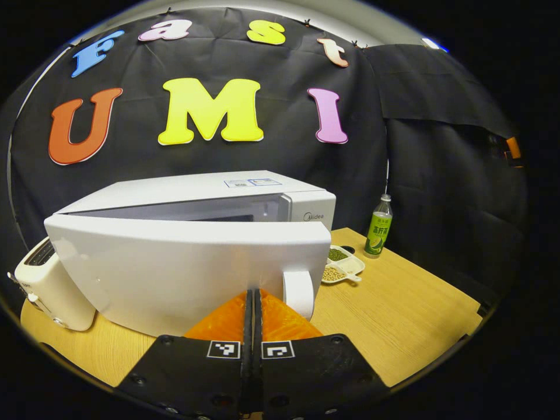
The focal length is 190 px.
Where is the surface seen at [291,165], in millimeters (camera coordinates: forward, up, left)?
(695, 191, -46)

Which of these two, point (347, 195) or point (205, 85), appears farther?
point (347, 195)

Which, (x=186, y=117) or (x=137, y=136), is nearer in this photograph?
(x=137, y=136)

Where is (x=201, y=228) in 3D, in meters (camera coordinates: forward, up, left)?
(0.125, -0.015, 0.056)

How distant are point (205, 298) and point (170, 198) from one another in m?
0.15

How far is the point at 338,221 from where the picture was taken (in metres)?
0.86

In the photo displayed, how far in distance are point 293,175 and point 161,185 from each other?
1.660 ft

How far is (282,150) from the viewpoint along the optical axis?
2.189ft

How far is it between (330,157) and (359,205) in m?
0.33

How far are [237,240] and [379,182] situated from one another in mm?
997

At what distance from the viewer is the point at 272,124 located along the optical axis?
2.067 feet

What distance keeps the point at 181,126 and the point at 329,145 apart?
586mm

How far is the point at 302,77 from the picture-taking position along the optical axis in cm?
61.7

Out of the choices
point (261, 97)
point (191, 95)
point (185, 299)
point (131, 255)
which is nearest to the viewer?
point (131, 255)

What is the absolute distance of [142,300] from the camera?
127mm

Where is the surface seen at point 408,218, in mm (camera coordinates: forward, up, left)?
(817, -45, -686)

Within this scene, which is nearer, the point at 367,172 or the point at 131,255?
the point at 131,255

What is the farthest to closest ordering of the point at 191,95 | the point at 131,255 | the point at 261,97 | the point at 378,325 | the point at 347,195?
the point at 347,195 → the point at 261,97 → the point at 191,95 → the point at 378,325 → the point at 131,255

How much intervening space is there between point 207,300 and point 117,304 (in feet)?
0.42

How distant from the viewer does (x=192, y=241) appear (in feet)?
0.38

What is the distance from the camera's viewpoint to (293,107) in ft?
2.10

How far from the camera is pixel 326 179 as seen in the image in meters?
0.78

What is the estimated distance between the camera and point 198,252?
0.386 ft
